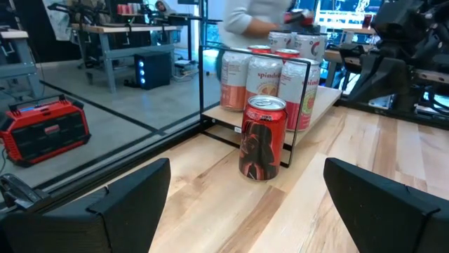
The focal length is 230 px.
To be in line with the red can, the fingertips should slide 4cm right.
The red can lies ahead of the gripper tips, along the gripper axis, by 19cm.
